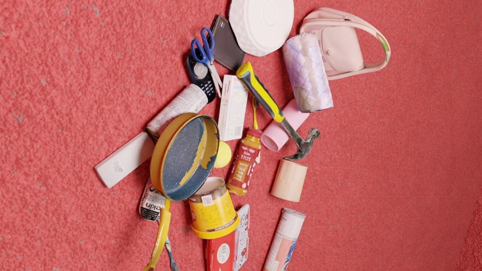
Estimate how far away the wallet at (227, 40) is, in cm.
99.5
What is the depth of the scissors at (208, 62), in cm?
95.4
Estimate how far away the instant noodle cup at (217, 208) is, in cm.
102.9
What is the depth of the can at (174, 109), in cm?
92.6
